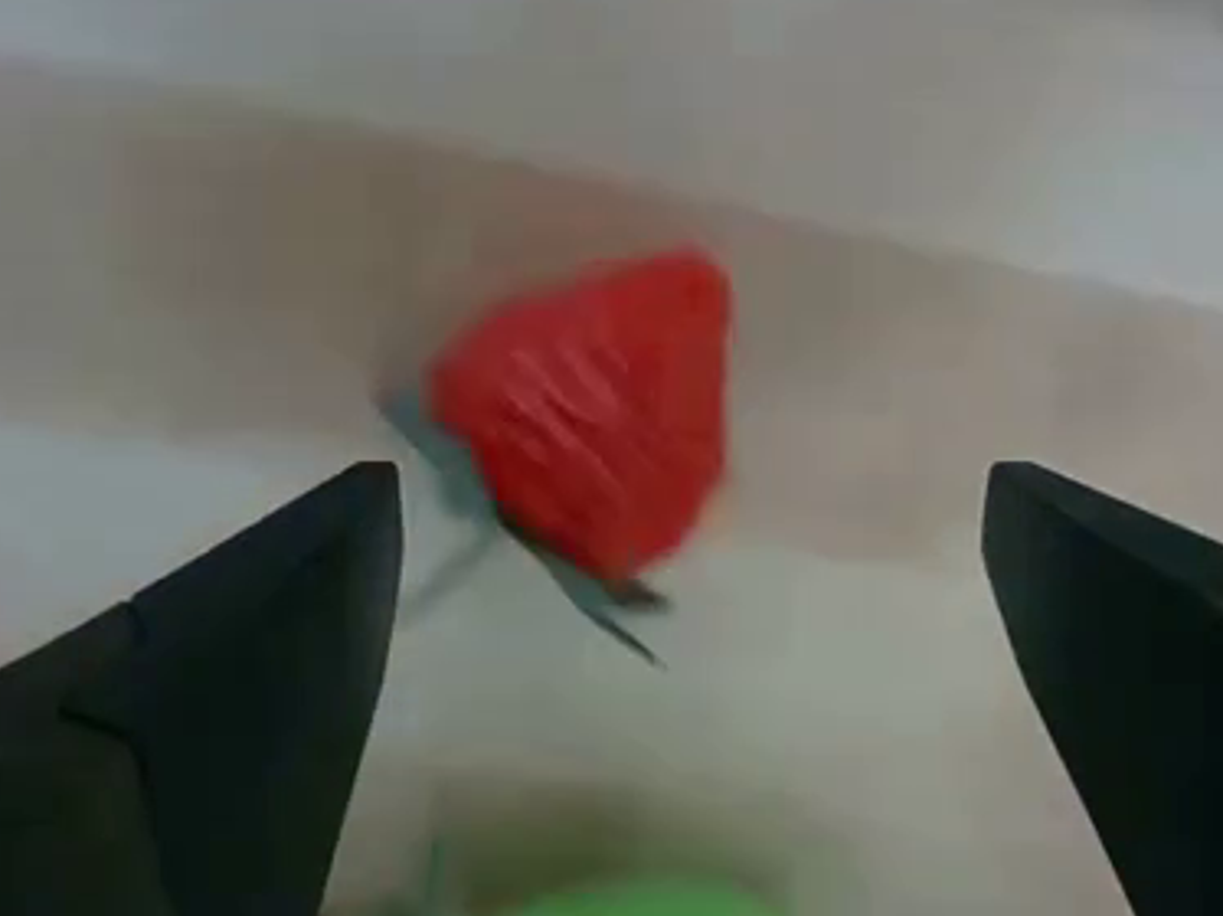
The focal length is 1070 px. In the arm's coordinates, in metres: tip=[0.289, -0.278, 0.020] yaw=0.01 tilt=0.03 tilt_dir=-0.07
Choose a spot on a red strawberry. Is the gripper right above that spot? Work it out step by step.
Red strawberry: at (590, 410)
Going straight down, the gripper lands at: (726, 510)
Offset right in the picture ≈ -0.014 m
Offset up in the picture ≈ 0.013 m
Picture right, in the arm's axes = (cos(yaw), sin(yaw)) = (cos(0.01), sin(0.01)) = (1.000, 0.010)
Picture up, in the arm's axes = (-sin(yaw), cos(yaw)) = (-0.010, 1.000)
Move = offset right × picture right + offset up × picture up = -0.014 × (1.000, 0.010) + 0.013 × (-0.010, 1.000) = (-0.014, 0.013) m
New position = tip + move = (0.289, -0.278) + (-0.014, 0.013) = (0.275, -0.265) m
Distance to move = √((-0.014)² + 0.013²) = 0.019 m
Lined up (within 0.02 m)? 0.019 < 0.02, so yes
